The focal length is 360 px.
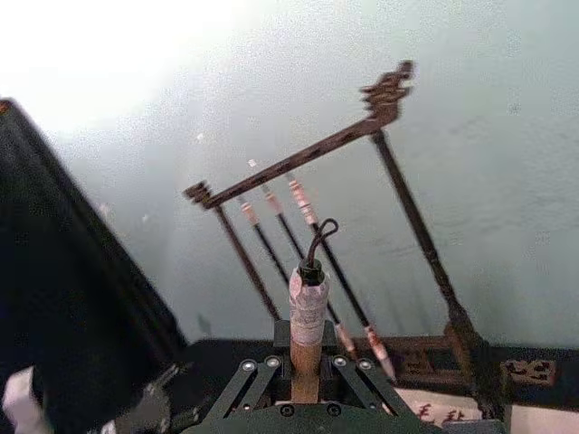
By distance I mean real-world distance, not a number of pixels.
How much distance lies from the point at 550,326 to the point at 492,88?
0.288 metres

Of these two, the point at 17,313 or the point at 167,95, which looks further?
the point at 17,313

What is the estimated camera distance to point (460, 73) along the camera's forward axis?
351 millimetres

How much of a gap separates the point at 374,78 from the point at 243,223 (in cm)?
36.0

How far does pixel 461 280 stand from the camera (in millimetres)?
456

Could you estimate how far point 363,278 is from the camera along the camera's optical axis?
21.88 inches

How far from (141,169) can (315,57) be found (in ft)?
1.674

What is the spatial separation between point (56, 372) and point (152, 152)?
65.2 centimetres

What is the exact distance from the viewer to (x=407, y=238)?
1.560ft

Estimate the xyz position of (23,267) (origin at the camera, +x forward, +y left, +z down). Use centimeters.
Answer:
(92.4, 69.0, 13.1)

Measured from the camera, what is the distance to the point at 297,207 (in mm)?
566

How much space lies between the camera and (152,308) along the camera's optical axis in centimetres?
104.0

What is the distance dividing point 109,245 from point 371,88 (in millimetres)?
946

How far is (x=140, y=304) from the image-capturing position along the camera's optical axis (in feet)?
3.373

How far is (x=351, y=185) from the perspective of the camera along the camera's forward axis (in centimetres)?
48.9

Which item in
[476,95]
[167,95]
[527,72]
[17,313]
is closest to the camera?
[527,72]

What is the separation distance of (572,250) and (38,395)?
0.597m

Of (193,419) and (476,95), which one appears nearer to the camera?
(476,95)

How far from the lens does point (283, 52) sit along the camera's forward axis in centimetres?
45.4

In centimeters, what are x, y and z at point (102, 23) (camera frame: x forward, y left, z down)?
(63.6, 33.3, -34.9)

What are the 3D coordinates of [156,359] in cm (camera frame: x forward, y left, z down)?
(103.5, 38.1, 41.6)

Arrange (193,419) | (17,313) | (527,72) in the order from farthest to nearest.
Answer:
(17,313) > (193,419) > (527,72)

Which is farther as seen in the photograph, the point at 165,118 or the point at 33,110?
the point at 33,110
